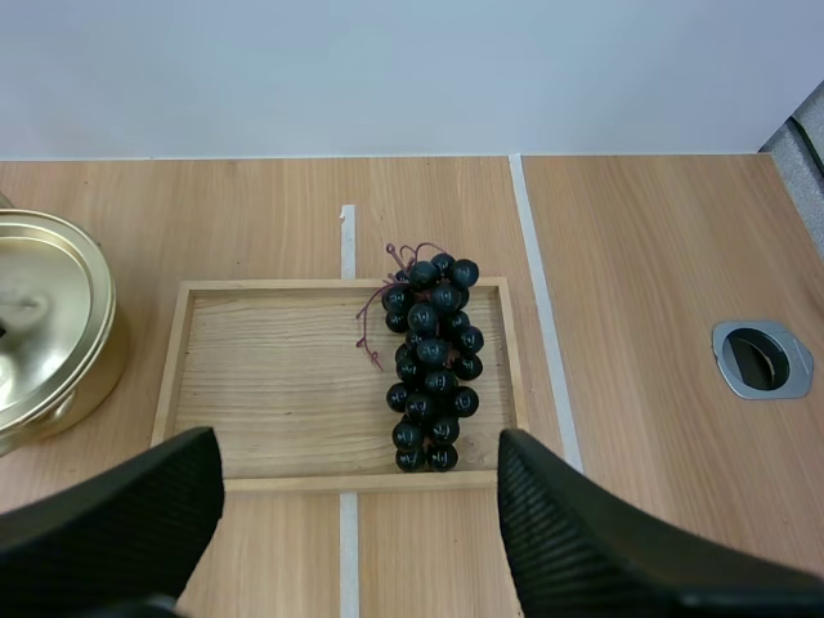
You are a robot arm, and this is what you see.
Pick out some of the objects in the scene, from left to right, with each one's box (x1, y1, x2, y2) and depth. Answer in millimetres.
gold metal pot: [0, 210, 129, 456], 317 mm
wooden tray: [152, 278, 527, 492], 374 mm
black grape bunch: [357, 242, 484, 471], 352 mm

